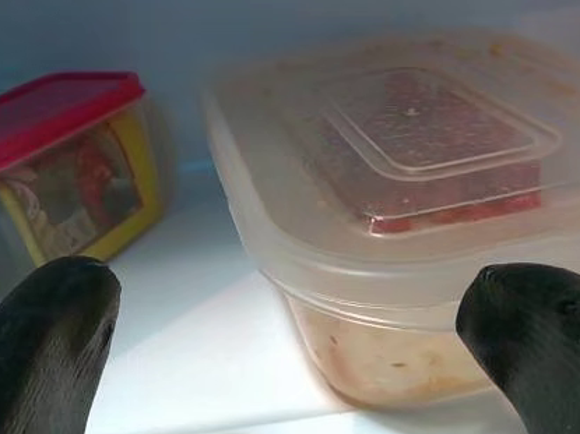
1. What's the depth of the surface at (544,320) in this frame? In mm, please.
80 mm
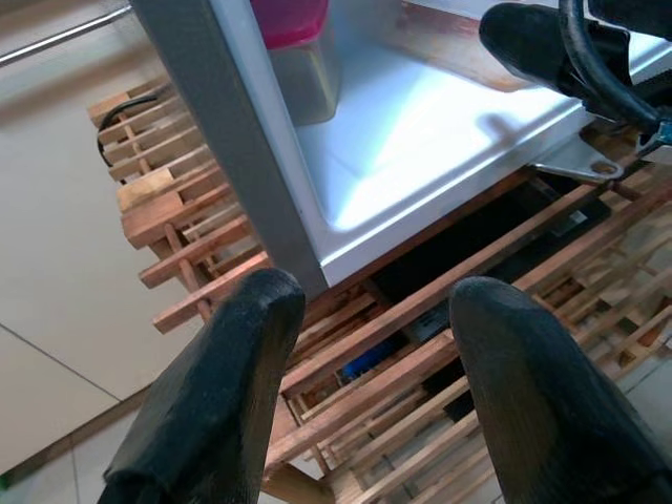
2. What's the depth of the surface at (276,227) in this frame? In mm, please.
205 mm
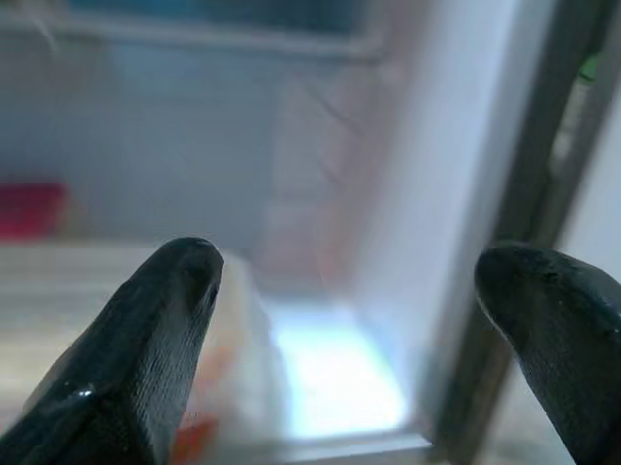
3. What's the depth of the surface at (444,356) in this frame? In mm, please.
195 mm
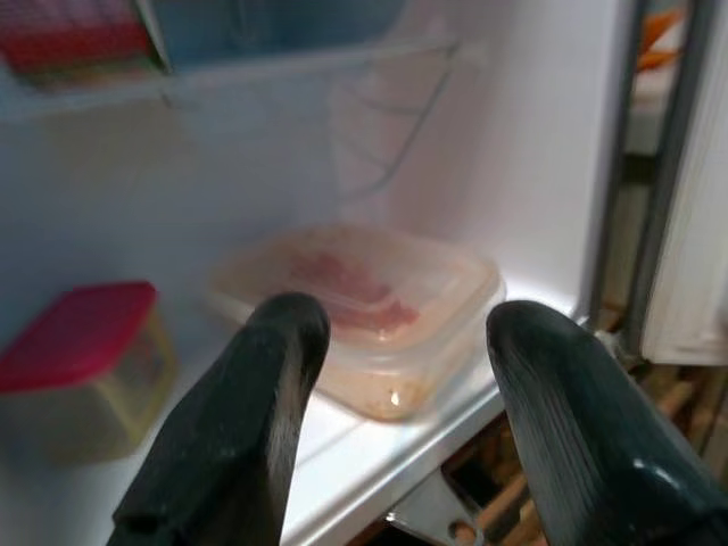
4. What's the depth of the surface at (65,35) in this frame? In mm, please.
185 mm
